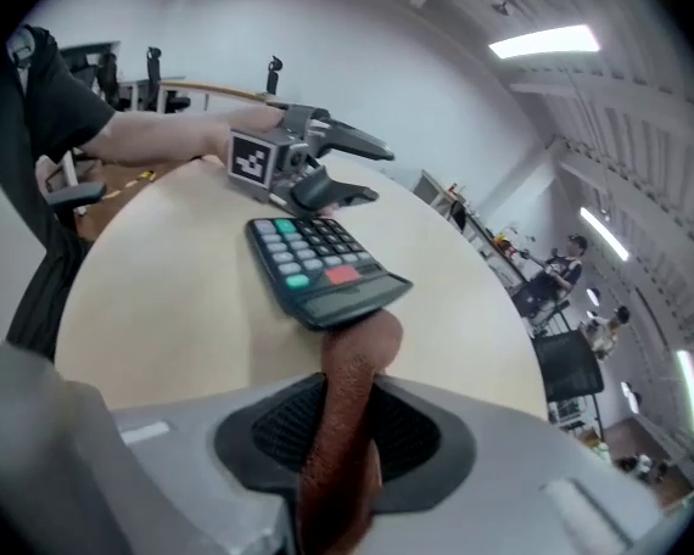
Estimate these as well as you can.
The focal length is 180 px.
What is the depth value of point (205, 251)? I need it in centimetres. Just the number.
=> 14.3
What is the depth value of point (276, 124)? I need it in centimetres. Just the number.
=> 17.4
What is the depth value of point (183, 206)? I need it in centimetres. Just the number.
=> 15.7
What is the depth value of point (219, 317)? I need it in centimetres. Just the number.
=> 12.0
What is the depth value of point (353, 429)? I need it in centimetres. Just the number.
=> 8.1
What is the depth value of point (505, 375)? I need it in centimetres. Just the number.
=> 27.8
